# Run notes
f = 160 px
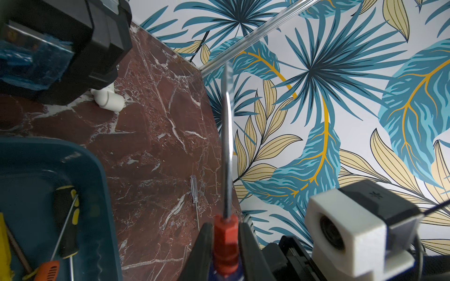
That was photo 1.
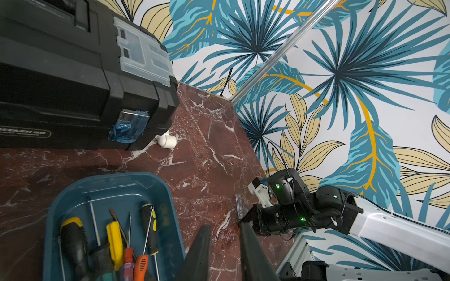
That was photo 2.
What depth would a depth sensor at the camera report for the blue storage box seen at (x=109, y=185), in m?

Depth: 0.274 metres.

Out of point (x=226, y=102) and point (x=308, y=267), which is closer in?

Point (x=308, y=267), I think.

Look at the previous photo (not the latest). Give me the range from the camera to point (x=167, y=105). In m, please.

The depth is 0.494 metres.

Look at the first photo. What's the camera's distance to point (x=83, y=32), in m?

That's 0.160 metres.

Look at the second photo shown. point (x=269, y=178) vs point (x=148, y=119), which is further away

It would be point (x=269, y=178).

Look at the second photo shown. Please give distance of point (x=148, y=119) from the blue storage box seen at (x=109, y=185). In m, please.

Estimated: 0.125 metres.

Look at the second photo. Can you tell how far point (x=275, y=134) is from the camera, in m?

Point (x=275, y=134) sits about 0.809 metres away.

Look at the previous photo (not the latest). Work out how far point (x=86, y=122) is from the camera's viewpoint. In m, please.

0.282 metres.

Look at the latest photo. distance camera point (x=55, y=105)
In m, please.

0.203 metres, roughly.

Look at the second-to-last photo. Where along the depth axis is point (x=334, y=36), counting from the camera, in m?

Around 0.617 metres.

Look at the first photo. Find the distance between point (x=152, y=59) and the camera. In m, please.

Approximately 0.496 metres.

